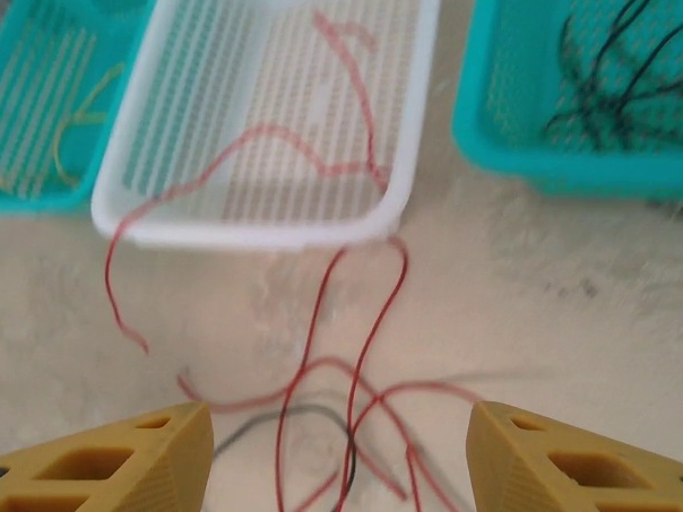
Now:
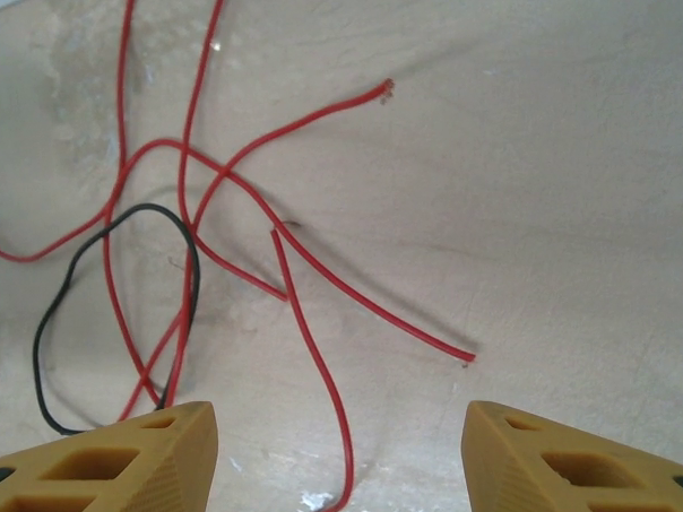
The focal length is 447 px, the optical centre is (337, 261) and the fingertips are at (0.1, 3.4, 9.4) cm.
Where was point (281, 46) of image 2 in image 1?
[429, 331]
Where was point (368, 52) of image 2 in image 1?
[485, 355]
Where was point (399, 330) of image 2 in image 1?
out of view
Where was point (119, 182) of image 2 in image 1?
[296, 376]
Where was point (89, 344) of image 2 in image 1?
[245, 483]
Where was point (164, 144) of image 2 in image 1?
[335, 362]
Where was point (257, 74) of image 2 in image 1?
[410, 342]
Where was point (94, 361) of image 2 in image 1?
[245, 495]
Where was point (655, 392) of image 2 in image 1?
out of view
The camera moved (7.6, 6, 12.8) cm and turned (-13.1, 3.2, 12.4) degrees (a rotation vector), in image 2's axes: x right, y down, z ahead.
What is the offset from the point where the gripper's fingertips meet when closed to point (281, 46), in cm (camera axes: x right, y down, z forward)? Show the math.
Match in image 1: (429, 331)
Lens distortion: small
Without the rotation = (429, 331) rotated by (13.1, -3.2, -12.4) degrees = (405, 210)
Shift in y = 210 - 46 = 164 px
Pixels from centre = 210 - 261 = -51 px
Depth = (focal length * move down - pixels from centre * move ahead) / shift = (447 * 6 - (-51) * 12.8) / 164 = (2682 - (-652.8)) / 164 = 3334.8 / 164 = 20.3 cm
Right of the camera = (x - centre x) * depth / focal length = (281 - 337) * 20.3 / 447 = -2.5 cm
Down from the camera = (y - centre y) * depth / focal length = (46 - 261) * 20.3 / 447 = -9.8 cm
From the fingertips = (right, down, depth) - fingertips = (-2.5, -9.8, 20.3) - (0.1, 3.4, 9.4) = (-2.6, -13.2, 10.9) cm
If I closed now, would that point be between the fingertips? no
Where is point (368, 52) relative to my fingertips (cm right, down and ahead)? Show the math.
Match in image 1: (485, 355)
Lens distortion: small
Without the rotation = (485, 355) rotated by (13.1, -3.2, -12.4) degrees = (461, 221)
Shift in y = 221 - 52 = 169 px
Pixels from centre = 221 - 261 = -40 px
Depth = (focal length * move down - pixels from centre * move ahead) / shift = (447 * 6 - (-40) * 12.8) / 169 = (2682 - (-512)) / 169 = 3194 / 169 = 18.9 cm
Right of the camera = (x - centre x) * depth / focal length = (368 - 337) * 18.9 / 447 = 1.3 cm
Down from the camera = (y - centre y) * depth / focal length = (52 - 261) * 18.9 / 447 = -8.8 cm
From the fingertips = (right, down, depth) - fingertips = (1.3, -8.8, 18.9) - (0.1, 3.4, 9.4) = (1.2, -12.2, 9.5) cm
If I closed now, would that point be between the fingertips? no
